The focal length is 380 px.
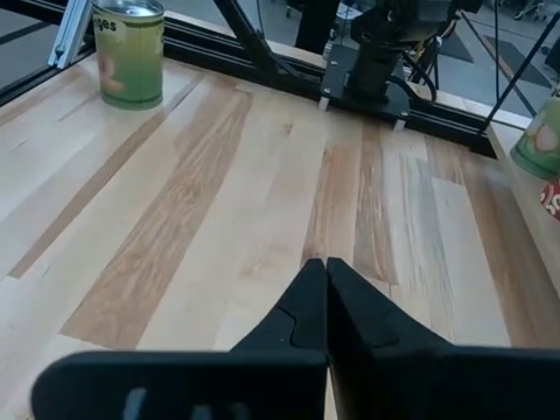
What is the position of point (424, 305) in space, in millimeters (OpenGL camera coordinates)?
(116, -77, -305)

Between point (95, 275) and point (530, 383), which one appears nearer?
point (530, 383)

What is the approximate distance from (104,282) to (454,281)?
0.929 feet

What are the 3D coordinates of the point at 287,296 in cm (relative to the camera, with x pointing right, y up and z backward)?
(0.2, -1.8, -7.9)

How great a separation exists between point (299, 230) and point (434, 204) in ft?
0.553

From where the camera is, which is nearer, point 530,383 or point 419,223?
point 530,383

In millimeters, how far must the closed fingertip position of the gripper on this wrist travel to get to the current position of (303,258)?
208

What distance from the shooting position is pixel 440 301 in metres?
0.311

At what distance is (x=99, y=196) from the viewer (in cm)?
31.9

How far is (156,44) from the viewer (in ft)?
1.279

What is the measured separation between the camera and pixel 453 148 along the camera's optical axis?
515mm

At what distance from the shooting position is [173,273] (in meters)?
0.277

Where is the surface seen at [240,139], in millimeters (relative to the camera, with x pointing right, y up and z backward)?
(-44, 79, -426)

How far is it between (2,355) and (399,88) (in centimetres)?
53.5

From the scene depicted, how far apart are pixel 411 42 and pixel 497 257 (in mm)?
268

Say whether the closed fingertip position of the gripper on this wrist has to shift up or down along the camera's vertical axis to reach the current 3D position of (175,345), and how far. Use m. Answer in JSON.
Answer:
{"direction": "down", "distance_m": 0.067}

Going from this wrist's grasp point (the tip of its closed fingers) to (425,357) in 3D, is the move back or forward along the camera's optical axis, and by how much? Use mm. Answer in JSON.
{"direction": "back", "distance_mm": 64}

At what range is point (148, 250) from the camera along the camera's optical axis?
289 millimetres

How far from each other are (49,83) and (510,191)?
0.558m

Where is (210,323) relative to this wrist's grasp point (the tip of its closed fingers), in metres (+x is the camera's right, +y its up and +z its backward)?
(-0.058, -0.057, -0.146)

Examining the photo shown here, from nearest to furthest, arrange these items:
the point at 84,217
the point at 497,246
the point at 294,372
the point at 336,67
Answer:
the point at 294,372, the point at 84,217, the point at 497,246, the point at 336,67

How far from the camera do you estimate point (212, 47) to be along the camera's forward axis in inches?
21.65

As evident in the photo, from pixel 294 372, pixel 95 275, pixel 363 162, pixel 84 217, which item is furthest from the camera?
pixel 363 162

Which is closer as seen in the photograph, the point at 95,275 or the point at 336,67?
the point at 95,275

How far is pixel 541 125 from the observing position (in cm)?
39.1

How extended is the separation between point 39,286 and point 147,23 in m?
0.260

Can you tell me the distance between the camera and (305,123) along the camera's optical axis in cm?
48.3
